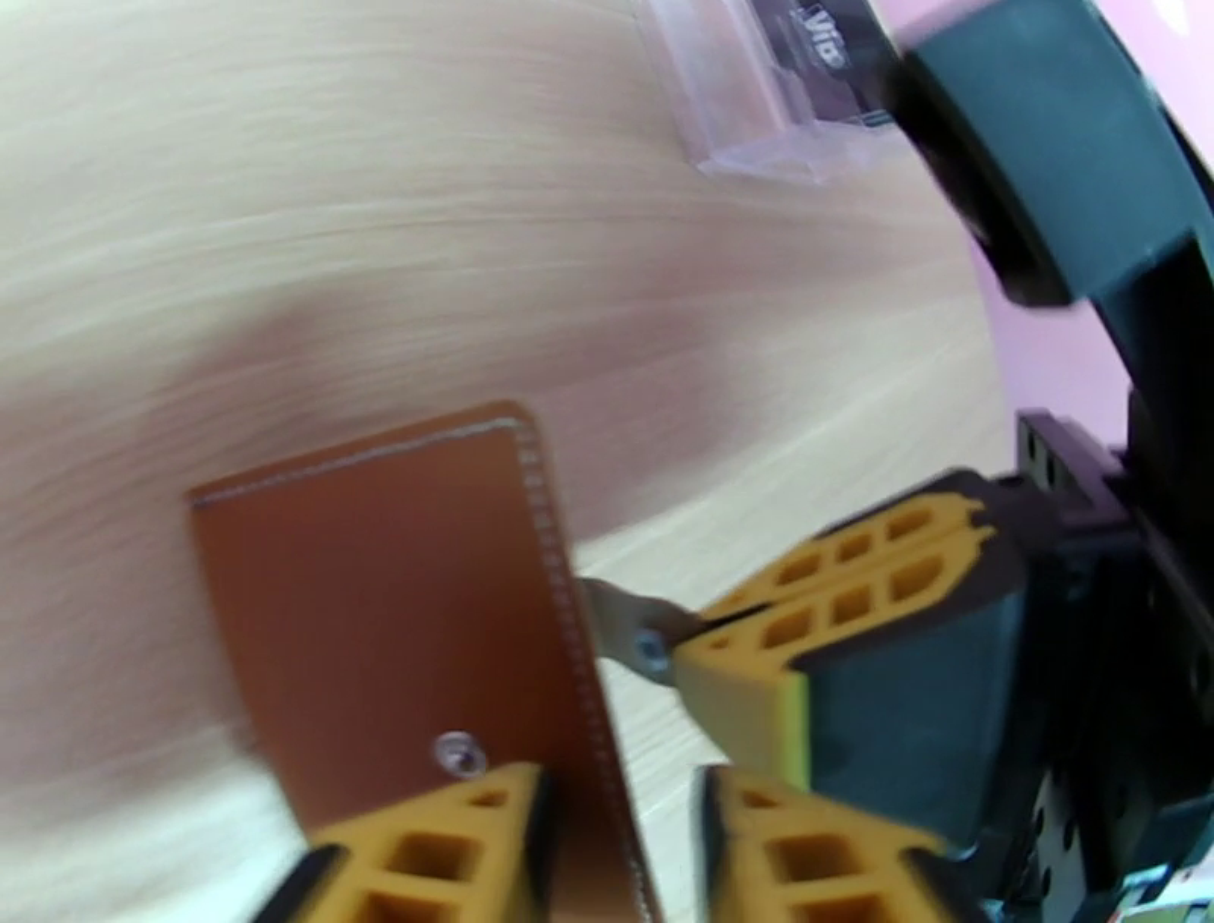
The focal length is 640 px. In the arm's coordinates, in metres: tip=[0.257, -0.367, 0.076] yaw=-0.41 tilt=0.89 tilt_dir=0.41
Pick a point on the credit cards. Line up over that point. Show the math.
Credit cards: pixel (833, 61)
Where the gripper would land: (624, 786)
Gap right in the picture ≈ 0.124 m
Gap up in the picture ≈ 0.233 m
Picture right, in the arm's axes = (cos(yaw), sin(yaw)) = (cos(-0.41), sin(-0.41)) = (0.917, -0.399)
Picture up, in the arm's axes = (-sin(yaw), cos(yaw)) = (0.399, 0.917)
Move = gap right × picture right + gap up × picture up = 0.124 × (0.917, -0.399) + 0.233 × (0.399, 0.917) = (0.207, 0.164) m
Goal = tip + move = (0.257, -0.367) + (0.207, 0.164) = (0.464, -0.203) m
Length of the move = √(0.207² + 0.164²) = 0.264 m
Already lined up (within 0.02 m)? 0.264 ≥ 0.02, so no
